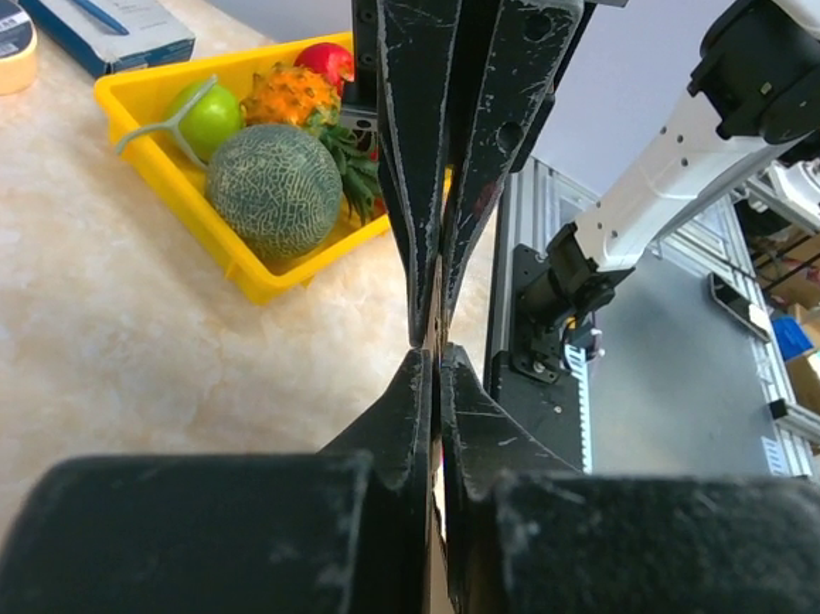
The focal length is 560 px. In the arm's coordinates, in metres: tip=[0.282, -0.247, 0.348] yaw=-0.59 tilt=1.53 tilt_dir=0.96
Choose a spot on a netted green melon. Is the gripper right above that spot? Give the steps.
Netted green melon: pixel (275, 186)
Where the gripper would land: (216, 573)
Offset right in the picture ≈ -0.037 m (measured in the arm's xy plane; from this camera angle, the point appears right of the landing spot)
Offset up in the picture ≈ 0.263 m
Picture right, in the arm's axes = (cos(yaw), sin(yaw)) = (cos(-0.59), sin(-0.59)) = (0.831, -0.556)
Picture up, in the arm's axes = (-sin(yaw), cos(yaw)) = (0.556, 0.831)
Move = offset right · picture right + offset up · picture up = -0.037 · (0.831, -0.556) + 0.263 · (0.556, 0.831) = (0.115, 0.239) m
Target = tip + move = (0.282, -0.247) + (0.115, 0.239) = (0.397, -0.008) m
Length of the move = √(0.115² + 0.239²) = 0.265 m
Lined up (within 0.02 m)? 0.265 ≥ 0.02, so no
